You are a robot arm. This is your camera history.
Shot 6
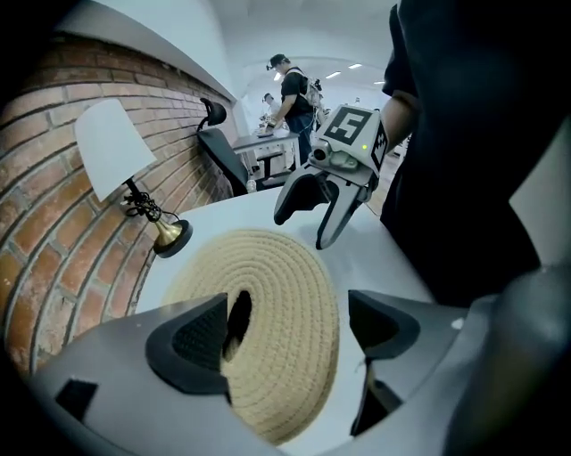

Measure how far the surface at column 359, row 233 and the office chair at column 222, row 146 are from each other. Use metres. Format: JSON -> {"result_m": 0.95}
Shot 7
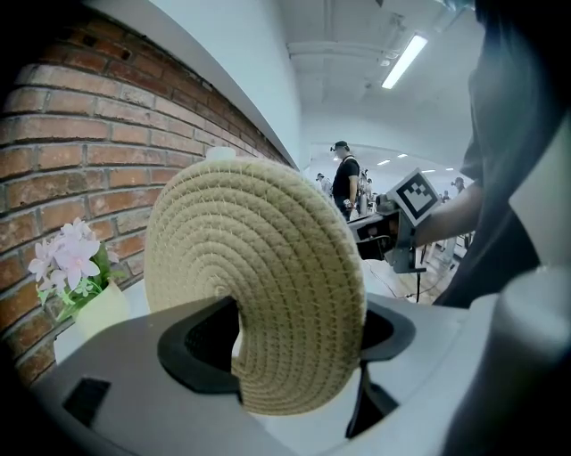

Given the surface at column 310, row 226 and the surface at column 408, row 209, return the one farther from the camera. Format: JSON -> {"result": "surface at column 408, row 209"}
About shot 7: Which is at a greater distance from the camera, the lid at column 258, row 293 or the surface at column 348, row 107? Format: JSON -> {"result": "surface at column 348, row 107"}
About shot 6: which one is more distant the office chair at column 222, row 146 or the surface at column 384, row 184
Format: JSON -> {"result": "surface at column 384, row 184"}
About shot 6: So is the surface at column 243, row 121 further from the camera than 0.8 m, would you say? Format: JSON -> {"result": true}
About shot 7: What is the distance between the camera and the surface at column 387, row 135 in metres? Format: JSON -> {"result_m": 2.19}
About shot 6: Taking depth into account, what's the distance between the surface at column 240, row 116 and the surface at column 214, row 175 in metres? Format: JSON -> {"result_m": 1.88}
